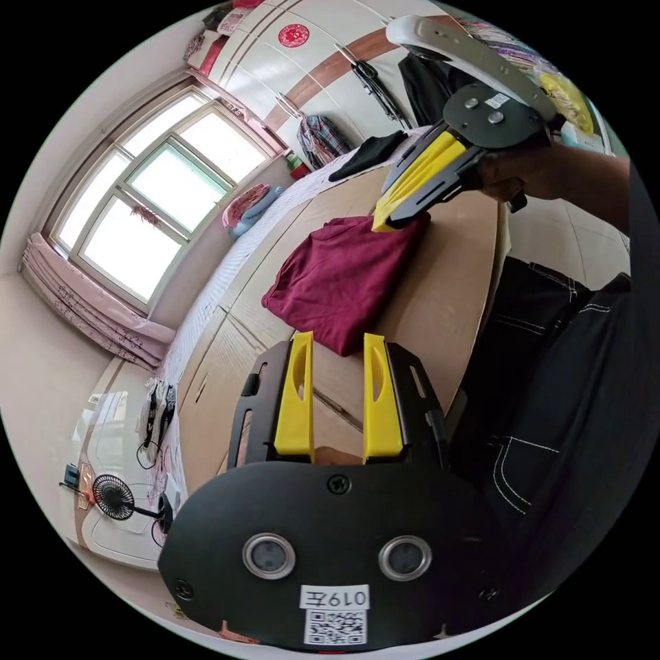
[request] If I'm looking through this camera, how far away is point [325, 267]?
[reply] 0.54 metres
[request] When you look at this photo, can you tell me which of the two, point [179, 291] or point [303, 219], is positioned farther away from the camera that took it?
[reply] point [179, 291]
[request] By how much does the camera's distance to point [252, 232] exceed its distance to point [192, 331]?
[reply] 0.41 metres
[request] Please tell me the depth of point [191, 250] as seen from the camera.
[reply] 2.85 metres
